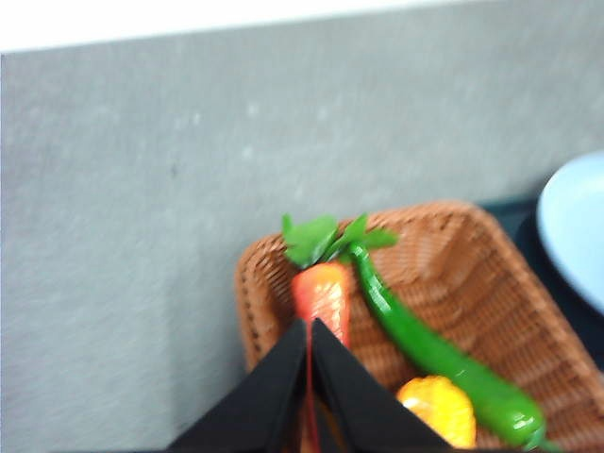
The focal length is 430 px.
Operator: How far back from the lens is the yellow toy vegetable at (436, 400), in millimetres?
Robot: 248mm.
